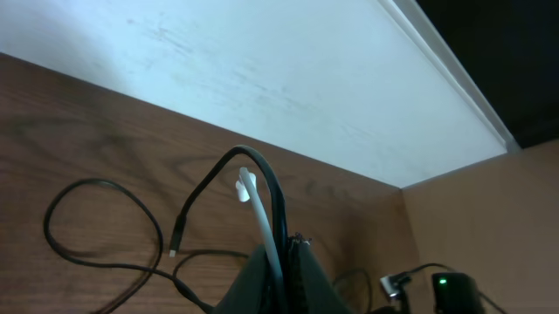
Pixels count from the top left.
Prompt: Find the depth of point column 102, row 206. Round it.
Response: 14 inches

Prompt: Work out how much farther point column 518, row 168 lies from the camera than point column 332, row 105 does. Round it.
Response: 12 inches

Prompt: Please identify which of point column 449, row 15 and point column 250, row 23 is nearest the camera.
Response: point column 250, row 23

